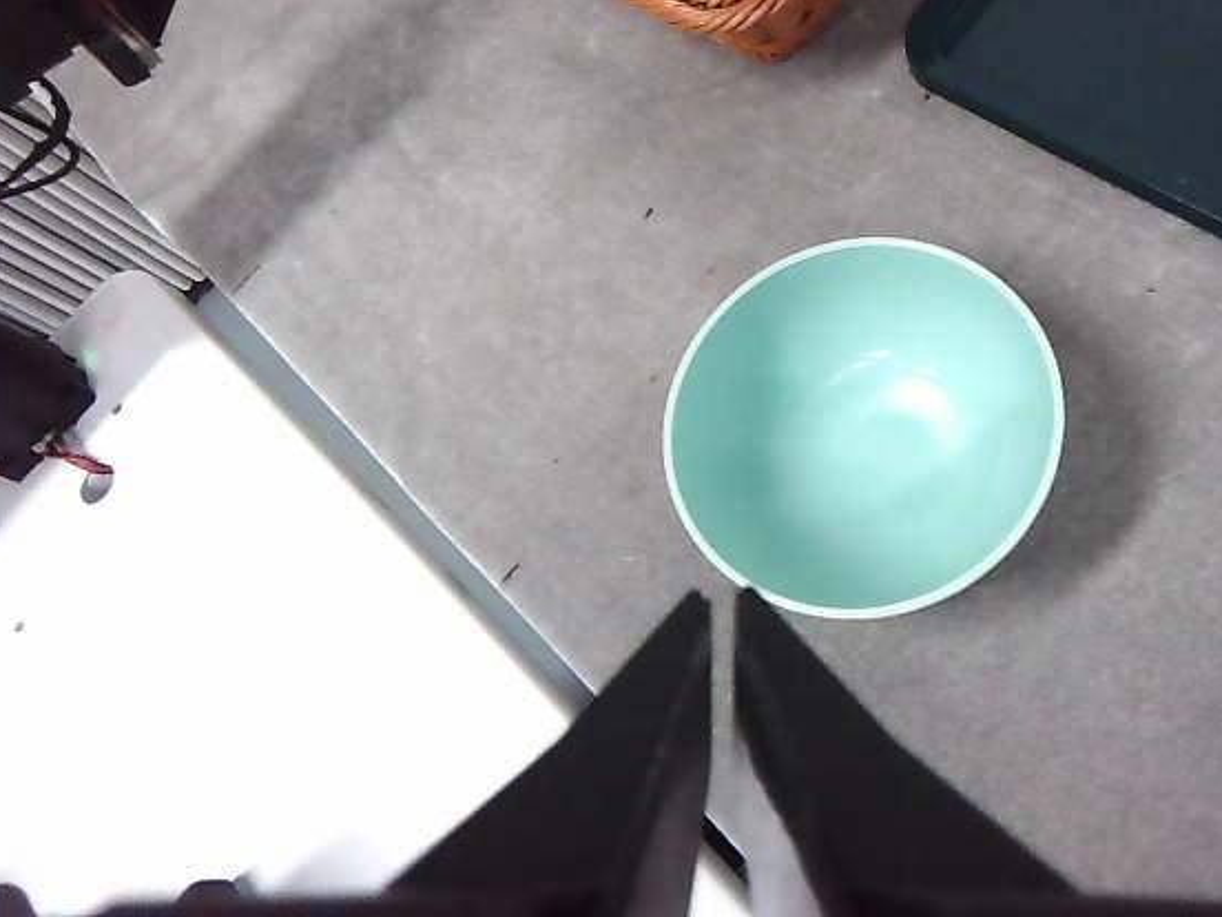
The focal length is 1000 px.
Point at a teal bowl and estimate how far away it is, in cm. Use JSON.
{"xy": [862, 424], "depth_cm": 35.3}
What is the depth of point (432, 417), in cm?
41.8
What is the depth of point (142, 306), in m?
0.509
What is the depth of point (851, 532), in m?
0.336
